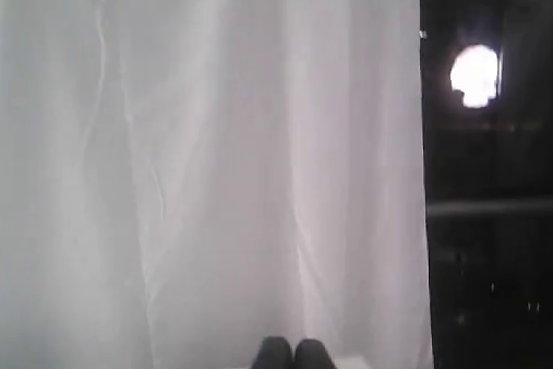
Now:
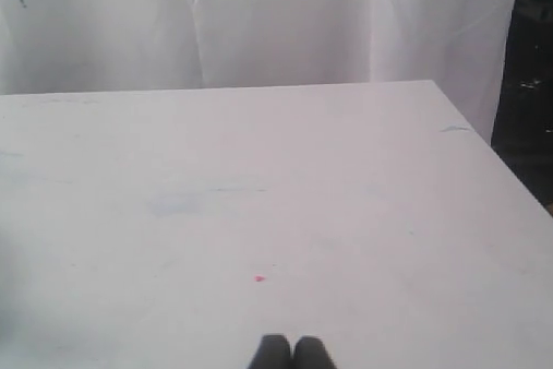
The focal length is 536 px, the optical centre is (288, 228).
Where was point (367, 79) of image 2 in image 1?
hidden
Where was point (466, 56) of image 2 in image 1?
[388, 330]
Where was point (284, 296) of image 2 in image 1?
out of view
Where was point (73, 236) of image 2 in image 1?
out of view
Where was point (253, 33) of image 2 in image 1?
[201, 323]
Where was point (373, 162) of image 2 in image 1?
out of view
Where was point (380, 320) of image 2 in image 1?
out of view
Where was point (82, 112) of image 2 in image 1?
out of view
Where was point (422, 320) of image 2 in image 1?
out of view
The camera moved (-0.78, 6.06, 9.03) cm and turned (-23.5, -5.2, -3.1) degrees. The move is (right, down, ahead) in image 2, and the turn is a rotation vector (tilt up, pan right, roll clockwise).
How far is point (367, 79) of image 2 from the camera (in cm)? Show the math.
Same point in image 1: hidden, so can't triangulate
Depth ~ 77.4 cm
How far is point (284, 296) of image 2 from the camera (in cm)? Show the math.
Same point in image 1: out of view, so can't triangulate
Depth ~ 38.5 cm
